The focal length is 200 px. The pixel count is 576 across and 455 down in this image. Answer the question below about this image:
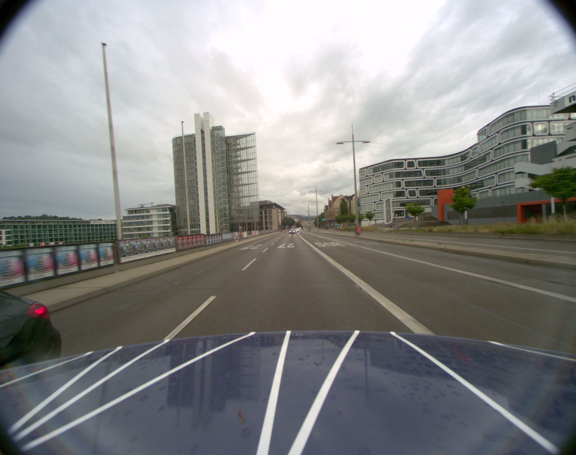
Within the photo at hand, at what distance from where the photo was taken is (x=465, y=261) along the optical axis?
791 cm

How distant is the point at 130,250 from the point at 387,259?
36.2 feet

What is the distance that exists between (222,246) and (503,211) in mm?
51715

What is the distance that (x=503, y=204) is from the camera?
3876cm

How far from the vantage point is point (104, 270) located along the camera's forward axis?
7047 millimetres

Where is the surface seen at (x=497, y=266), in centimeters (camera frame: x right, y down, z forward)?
(713, 127, 692)

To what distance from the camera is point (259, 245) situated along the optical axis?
65.6 ft

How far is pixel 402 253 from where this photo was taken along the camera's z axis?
1065 cm

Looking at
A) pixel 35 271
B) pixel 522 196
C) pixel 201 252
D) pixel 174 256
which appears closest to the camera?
pixel 35 271

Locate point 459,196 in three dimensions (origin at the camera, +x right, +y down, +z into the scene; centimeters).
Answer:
(2208, -434, 2620)

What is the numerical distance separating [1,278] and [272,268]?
6942mm

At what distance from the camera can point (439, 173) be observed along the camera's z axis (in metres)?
73.3

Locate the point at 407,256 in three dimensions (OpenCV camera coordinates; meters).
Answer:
(5.65, 1.30, 9.68)

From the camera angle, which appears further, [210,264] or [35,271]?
[210,264]

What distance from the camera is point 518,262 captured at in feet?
23.9

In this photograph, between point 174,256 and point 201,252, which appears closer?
point 174,256

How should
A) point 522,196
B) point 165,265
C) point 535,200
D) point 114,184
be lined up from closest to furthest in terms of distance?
point 114,184, point 165,265, point 535,200, point 522,196

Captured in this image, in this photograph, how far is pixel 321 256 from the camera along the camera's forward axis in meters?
10.7

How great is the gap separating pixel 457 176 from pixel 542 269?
84.6 meters

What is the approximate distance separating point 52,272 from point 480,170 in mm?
87417

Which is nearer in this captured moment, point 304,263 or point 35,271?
point 35,271

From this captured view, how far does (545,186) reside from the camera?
1711 cm

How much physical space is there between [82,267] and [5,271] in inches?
67.1
